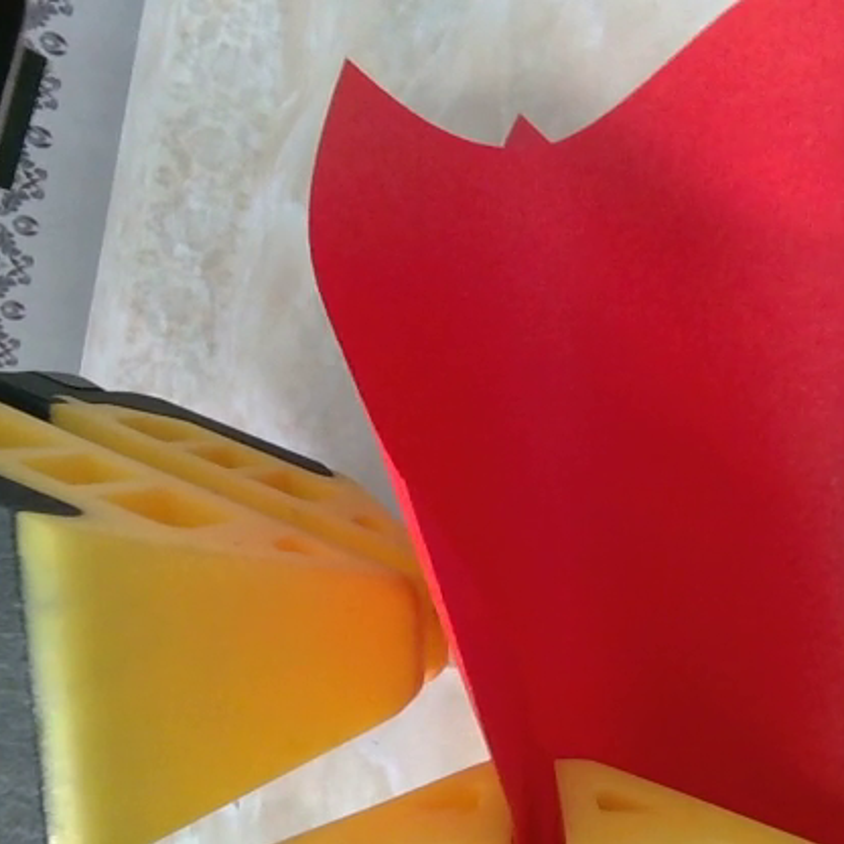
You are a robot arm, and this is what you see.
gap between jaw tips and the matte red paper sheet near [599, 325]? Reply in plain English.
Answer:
The matte red paper sheet is 6.3cm away.
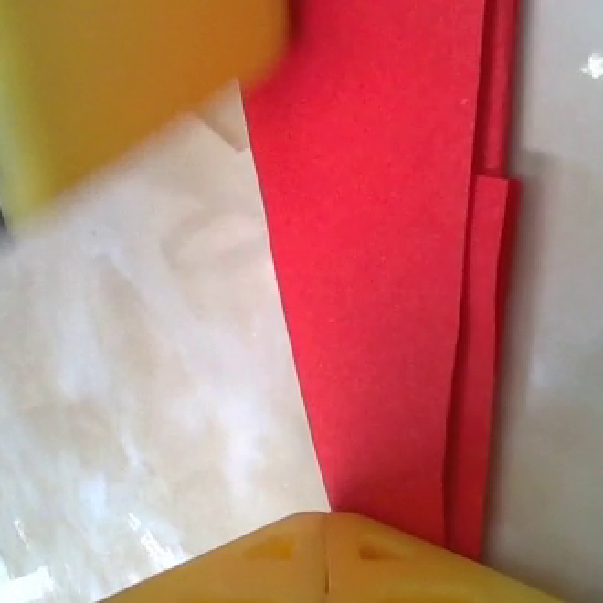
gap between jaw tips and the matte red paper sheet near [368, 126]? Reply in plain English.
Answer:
The matte red paper sheet near [368, 126] is 5.4cm away.
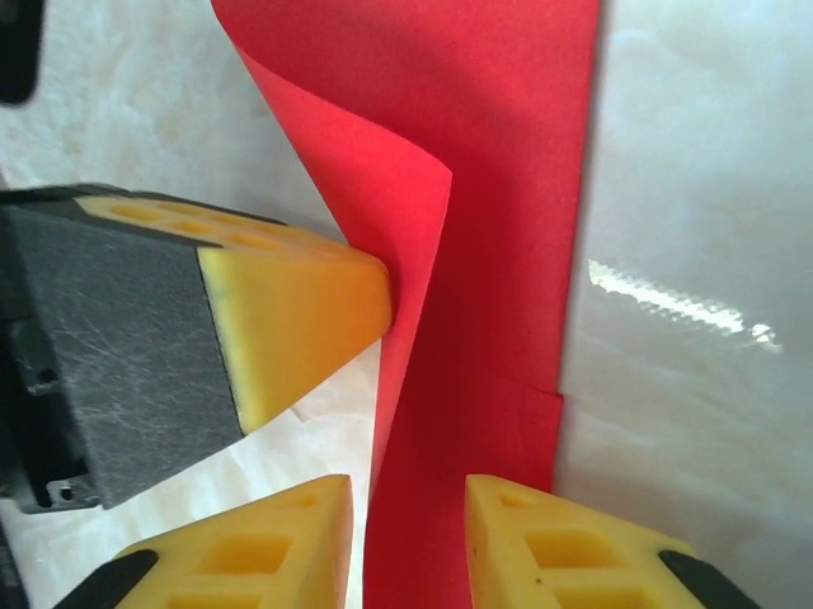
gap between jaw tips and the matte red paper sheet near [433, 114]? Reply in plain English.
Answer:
The matte red paper sheet is 8.1cm away.
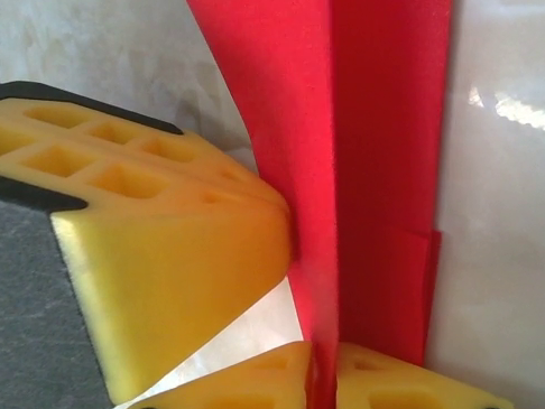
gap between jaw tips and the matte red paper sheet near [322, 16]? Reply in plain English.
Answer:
The matte red paper sheet is 6.8cm away.
